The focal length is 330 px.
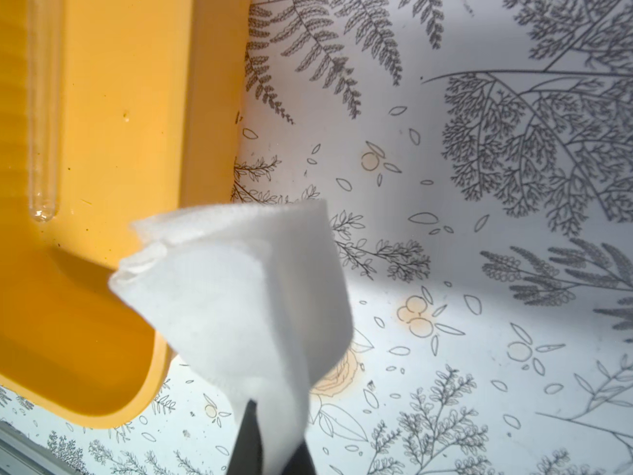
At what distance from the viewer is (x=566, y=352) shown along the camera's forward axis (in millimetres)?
146

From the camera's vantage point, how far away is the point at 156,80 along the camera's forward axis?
0.16 m

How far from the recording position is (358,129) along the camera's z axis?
0.15 metres

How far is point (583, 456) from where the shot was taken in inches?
5.95

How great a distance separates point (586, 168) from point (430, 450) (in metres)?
0.13

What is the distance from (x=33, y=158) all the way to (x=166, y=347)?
0.17 metres

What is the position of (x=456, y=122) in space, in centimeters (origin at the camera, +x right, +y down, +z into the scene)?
(5.3, -4.3, 13.9)

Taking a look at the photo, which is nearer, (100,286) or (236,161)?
(236,161)

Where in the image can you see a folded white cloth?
(239, 299)

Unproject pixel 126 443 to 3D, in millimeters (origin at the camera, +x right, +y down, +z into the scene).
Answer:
(-132, 133, 210)

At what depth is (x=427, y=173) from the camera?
14.4cm

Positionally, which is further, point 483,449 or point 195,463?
point 195,463

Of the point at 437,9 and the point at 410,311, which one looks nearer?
the point at 437,9

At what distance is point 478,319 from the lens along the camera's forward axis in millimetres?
150

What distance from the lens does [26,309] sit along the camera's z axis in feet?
0.55

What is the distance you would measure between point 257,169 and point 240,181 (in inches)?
0.43

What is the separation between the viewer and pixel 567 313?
14.3 centimetres

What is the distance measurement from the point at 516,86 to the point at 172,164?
0.13 m
